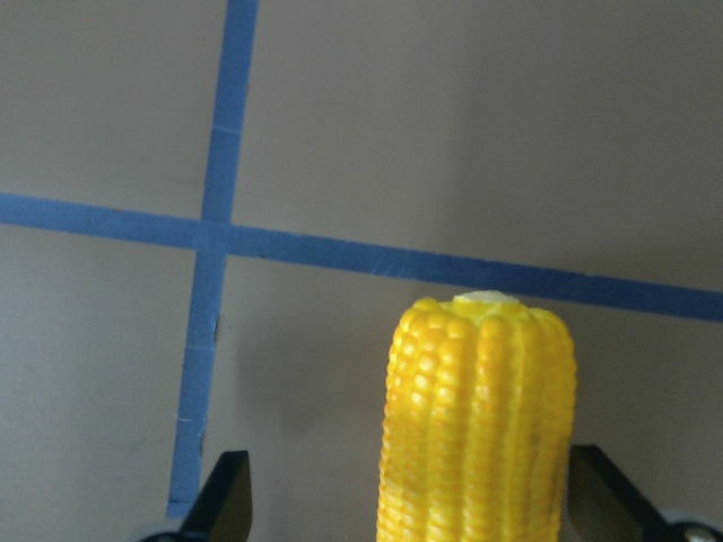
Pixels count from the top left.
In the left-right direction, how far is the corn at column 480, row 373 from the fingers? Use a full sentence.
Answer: The sideways correction needed to align the end effector with the corn at column 480, row 373 is 0.016 m to the right.
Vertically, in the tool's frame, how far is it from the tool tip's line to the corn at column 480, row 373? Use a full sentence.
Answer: Measured in the wrist cam image, the corn at column 480, row 373's vertical distance from the end effector's aim line is 0.036 m up.
